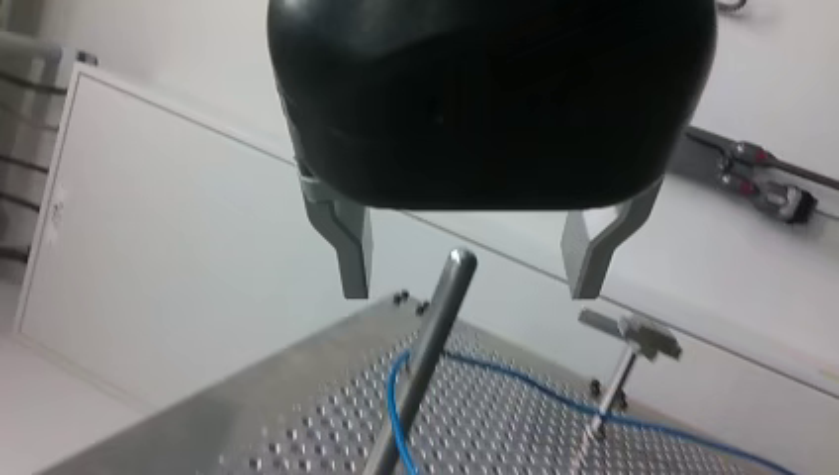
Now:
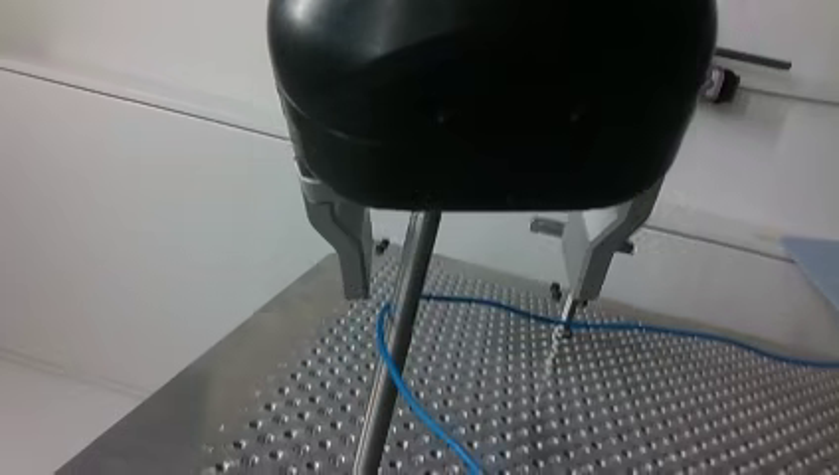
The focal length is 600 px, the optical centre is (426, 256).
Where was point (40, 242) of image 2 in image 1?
[105, 250]
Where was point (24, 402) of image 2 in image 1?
[53, 401]
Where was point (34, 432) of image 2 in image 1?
[55, 433]
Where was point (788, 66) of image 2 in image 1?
out of view
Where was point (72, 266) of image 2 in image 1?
[128, 278]
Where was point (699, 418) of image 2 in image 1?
out of view
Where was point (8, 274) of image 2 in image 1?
[69, 275]
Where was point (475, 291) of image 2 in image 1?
[511, 366]
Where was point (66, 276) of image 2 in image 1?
[121, 286]
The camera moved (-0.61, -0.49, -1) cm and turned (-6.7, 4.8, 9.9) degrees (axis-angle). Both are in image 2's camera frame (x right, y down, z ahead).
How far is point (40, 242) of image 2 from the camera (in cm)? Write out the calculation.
Same point in image 1: (105, 250)
Lens distortion: small
Without the rotation = (105, 250) rotated by (6.7, -4.8, -9.9) degrees = (34, 241)
Disparity in x = 34 - 40 = -6 px, too small to triangulate
Depth by eye ~ 135.6 cm
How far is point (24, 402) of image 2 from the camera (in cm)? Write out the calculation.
Same point in image 1: (53, 401)
Lens distortion: small
Without the rotation = (53, 401) rotated by (6.7, -4.8, -9.9) degrees = (18, 402)
Disparity in x = 18 - 24 = -6 px, too small to triangulate
Depth by eye ~ 132.9 cm
